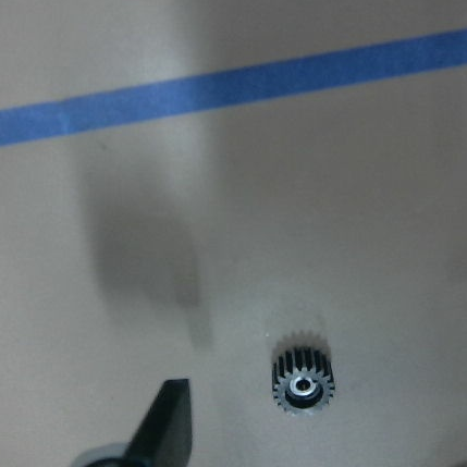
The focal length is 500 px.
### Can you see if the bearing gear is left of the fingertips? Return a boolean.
true

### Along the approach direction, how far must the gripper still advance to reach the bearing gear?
0.4 in

